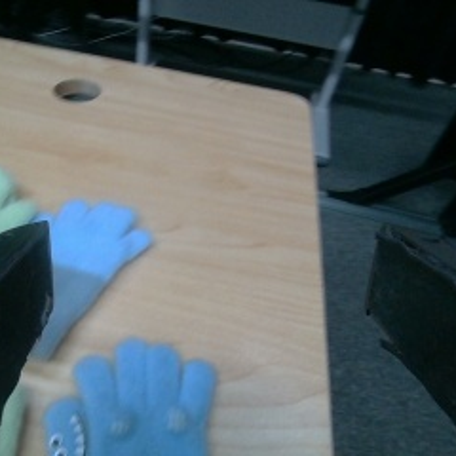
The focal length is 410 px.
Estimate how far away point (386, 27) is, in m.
1.77
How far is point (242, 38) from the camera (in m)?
2.00
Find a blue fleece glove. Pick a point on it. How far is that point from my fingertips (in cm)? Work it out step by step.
Where the fingertips would meet: pixel (201, 251), depth ≈ 11.2 cm
Blue fleece glove: pixel (139, 415), depth ≈ 20.8 cm
Forward = object depth - fingertip depth = 20.8 - 11.2 = 9.6 cm
Right of the fingertips ≈ -2.3 cm
Down from the fingertips ≈ 8.8 cm
Total distance = √(forward² + right² + down²) = √(9.6² + (-2.3)² + 8.8²) = 13.2 cm
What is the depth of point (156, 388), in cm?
21.8
